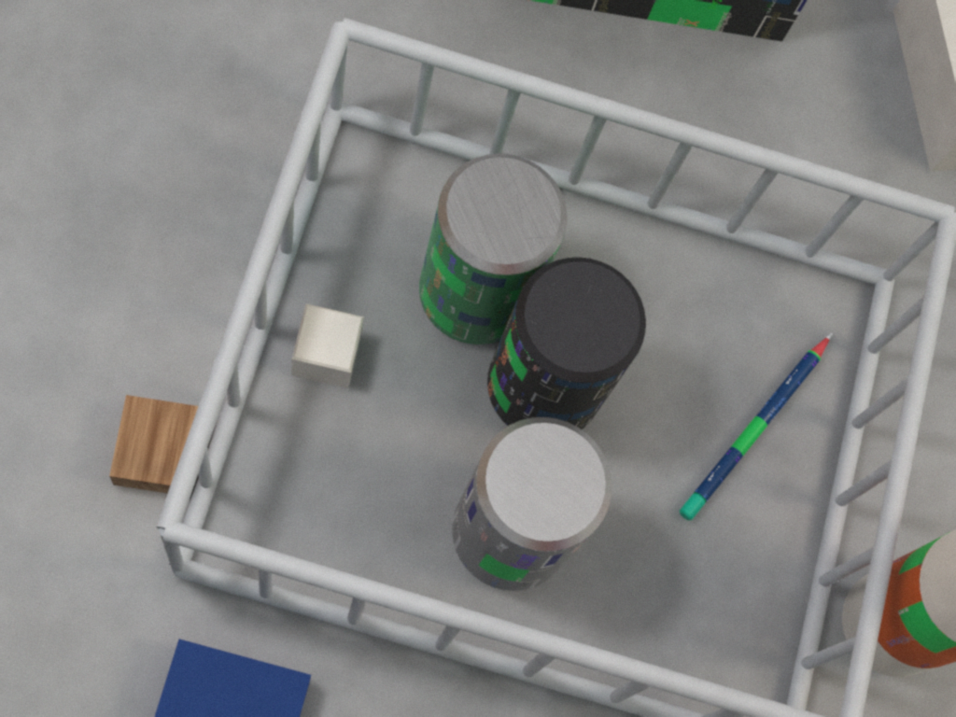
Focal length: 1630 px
What's the depth of the block at (x=150, y=442) in this frame, in mm?

865 millimetres.

Does the surface at (x=171, y=515) lie farther from the camera than the surface at (x=681, y=253)? (yes/no)

No.

What's the camera's distance to the surface at (x=721, y=1), in mm?

972 millimetres.

Work out how far the can at (x=566, y=343) is from the camera's viewpoint. (in mm)

802 millimetres.

What distance separates the block at (x=150, y=442) from the cube at (x=327, y=345), in mm?

107 millimetres.

So how far is the surface at (x=285, y=217) from the can at (x=566, y=343), in mm?

155 millimetres.

Measure the surface at (x=721, y=1) to the surface at (x=604, y=626), straight line. (in mm)

377 millimetres.

